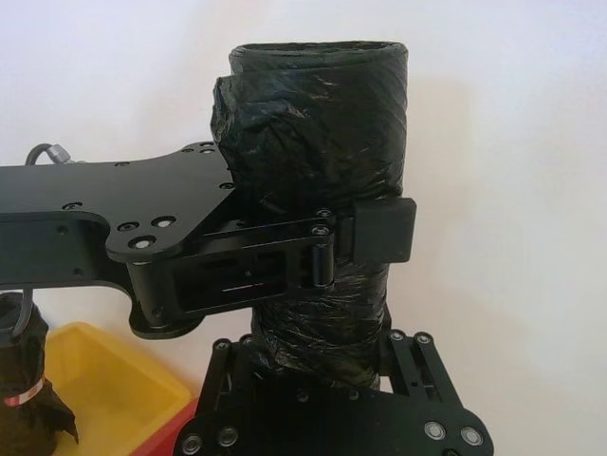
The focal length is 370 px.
Input: The surface at (592,62) is how far from the camera?
Output: Its depth is about 6.6 inches.
Input: distance camera the surface at (3,130)
Output: Its depth is about 17.3 inches.
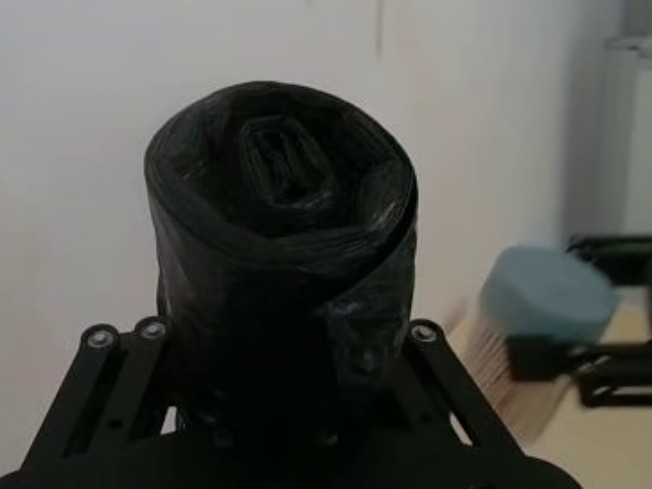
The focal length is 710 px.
Input: The surface at (290,398) is how far from the camera?
Output: Its depth is about 4.9 inches.
Input: distance camera the surface at (570,106)
Output: Its depth is about 33.5 inches.
